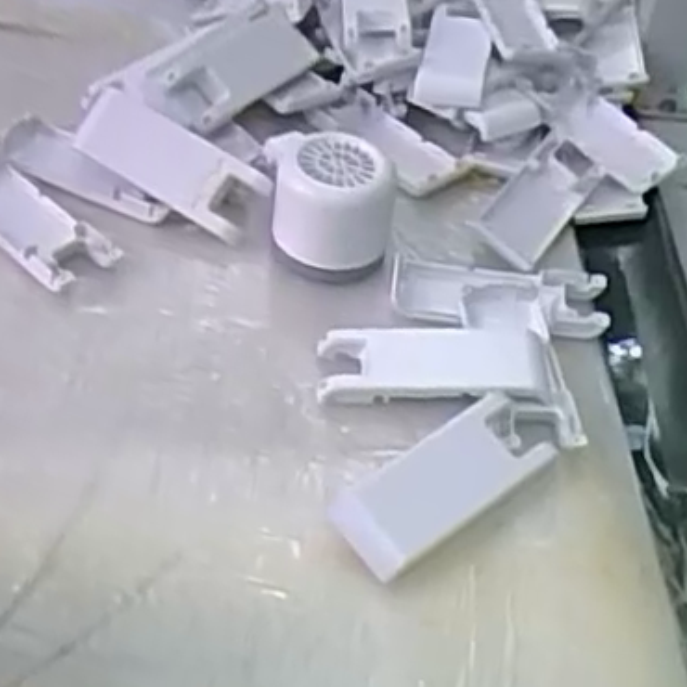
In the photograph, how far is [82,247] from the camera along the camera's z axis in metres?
0.561

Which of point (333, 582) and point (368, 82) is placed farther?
point (368, 82)

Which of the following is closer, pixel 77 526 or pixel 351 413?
pixel 77 526

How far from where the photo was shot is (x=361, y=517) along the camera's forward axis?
45.3 cm

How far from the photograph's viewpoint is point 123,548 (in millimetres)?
436

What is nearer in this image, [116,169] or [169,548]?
[169,548]

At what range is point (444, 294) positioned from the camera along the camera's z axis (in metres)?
0.562

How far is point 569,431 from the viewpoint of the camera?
19.41 inches

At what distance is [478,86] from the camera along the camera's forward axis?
0.654 m

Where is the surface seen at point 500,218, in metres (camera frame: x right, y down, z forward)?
(0.081, -0.064, 0.603)

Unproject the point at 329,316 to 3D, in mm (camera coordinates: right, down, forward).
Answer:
(-7, -13, 556)

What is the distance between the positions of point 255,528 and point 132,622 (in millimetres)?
65

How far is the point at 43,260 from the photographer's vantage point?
55.6 centimetres

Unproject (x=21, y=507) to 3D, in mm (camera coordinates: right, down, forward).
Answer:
(-127, 65, 445)

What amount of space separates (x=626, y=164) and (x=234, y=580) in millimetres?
345

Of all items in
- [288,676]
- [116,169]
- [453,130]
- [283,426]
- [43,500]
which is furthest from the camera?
[453,130]

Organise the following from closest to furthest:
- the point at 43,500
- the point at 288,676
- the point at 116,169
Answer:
the point at 288,676 < the point at 43,500 < the point at 116,169

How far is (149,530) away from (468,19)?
1.298 feet

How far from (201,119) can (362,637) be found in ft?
1.074

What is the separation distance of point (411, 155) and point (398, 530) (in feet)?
0.901

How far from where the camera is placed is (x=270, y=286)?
0.573 metres

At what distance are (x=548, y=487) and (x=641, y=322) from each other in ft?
0.442

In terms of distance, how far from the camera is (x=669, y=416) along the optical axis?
1.734 ft
